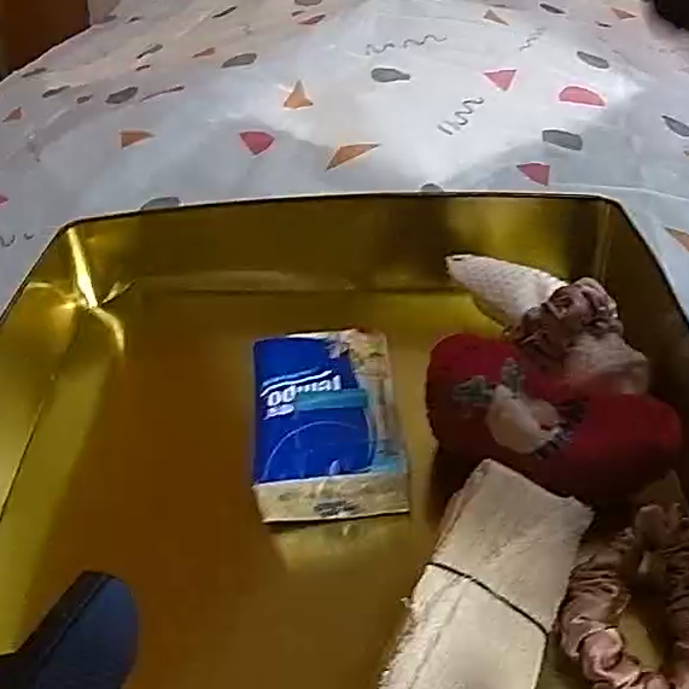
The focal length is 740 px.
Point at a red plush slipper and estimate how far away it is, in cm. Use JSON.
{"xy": [550, 421], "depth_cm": 25.5}
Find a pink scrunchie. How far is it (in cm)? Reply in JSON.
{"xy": [647, 638], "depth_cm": 23.3}
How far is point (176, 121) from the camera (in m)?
0.497
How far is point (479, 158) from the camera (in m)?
0.479
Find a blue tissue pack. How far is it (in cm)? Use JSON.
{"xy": [322, 427], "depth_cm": 25.7}
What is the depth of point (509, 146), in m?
0.502
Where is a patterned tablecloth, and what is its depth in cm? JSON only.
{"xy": [328, 83], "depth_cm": 54.3}
